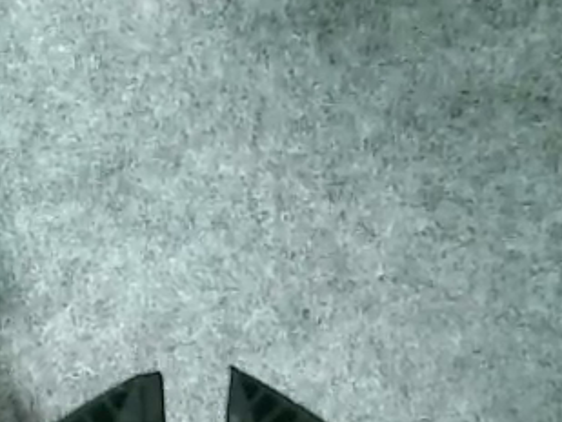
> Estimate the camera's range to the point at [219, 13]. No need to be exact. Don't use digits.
Twenty-two centimetres.
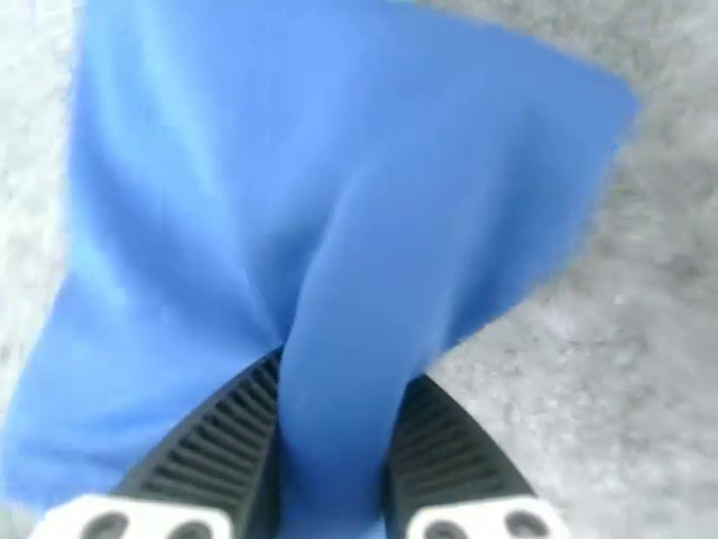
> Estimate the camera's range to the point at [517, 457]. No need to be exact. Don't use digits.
Sixteen centimetres.
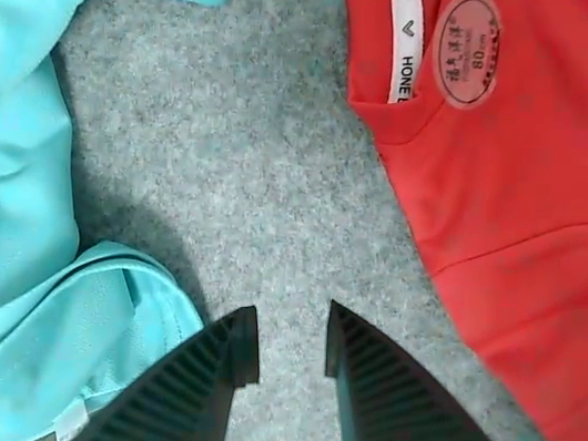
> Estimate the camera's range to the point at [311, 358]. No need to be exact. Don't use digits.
Twenty-one centimetres.
